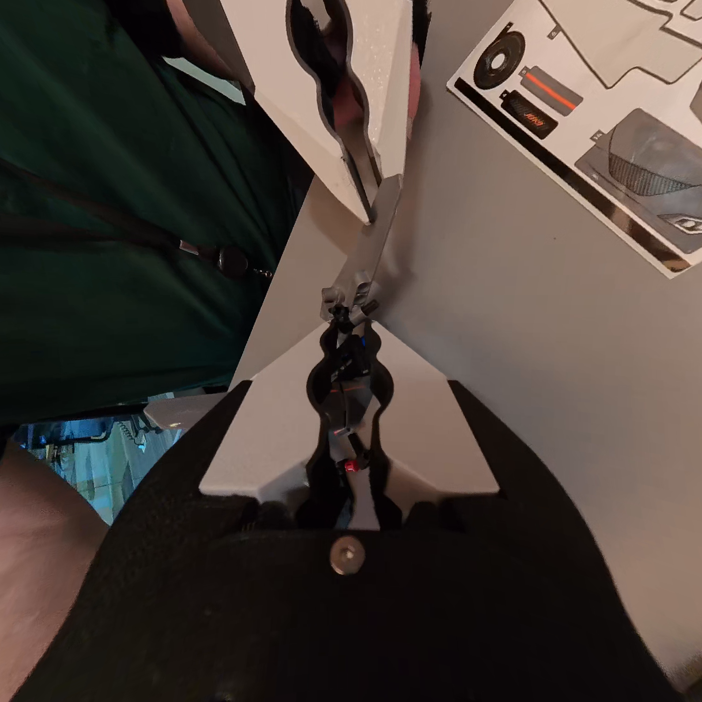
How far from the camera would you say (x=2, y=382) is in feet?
0.77

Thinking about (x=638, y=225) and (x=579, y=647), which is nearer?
(x=579, y=647)

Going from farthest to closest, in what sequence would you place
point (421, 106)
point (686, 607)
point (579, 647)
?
point (421, 106) → point (686, 607) → point (579, 647)

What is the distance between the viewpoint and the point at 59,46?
0.21m

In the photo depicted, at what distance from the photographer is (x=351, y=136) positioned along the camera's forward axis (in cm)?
21.3

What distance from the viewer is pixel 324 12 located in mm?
137

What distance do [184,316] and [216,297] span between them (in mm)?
36

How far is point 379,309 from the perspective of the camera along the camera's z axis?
193 millimetres

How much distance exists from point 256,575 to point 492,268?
0.499 feet

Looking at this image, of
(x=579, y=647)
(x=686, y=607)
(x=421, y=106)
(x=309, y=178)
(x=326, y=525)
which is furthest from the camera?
(x=309, y=178)

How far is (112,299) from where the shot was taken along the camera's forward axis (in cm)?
25.4

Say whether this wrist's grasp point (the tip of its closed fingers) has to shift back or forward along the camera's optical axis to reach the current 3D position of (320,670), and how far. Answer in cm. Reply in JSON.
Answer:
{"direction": "back", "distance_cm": 11.4}

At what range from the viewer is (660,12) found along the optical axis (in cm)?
11.0

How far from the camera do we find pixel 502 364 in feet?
0.47

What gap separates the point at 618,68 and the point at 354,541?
0.629 ft

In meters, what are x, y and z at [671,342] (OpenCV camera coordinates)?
(0.114, -0.003, 0.105)

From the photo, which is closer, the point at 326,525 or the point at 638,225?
the point at 638,225

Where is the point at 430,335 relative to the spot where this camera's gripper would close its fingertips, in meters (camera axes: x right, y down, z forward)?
(0.045, 0.006, 0.015)

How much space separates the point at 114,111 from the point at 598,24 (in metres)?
0.32

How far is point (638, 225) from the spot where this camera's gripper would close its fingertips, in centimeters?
12.0

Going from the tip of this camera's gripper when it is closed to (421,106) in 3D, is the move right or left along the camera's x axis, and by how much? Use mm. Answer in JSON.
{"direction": "right", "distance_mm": 42}

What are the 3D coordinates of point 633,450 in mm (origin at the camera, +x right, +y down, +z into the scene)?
(106, 37, 110)

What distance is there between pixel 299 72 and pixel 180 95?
26.7cm

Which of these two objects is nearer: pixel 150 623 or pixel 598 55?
pixel 150 623

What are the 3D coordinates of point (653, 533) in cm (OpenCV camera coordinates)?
(10.9, 6.6, 10.6)

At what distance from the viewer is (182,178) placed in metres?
0.27

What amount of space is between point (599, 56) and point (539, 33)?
32 millimetres
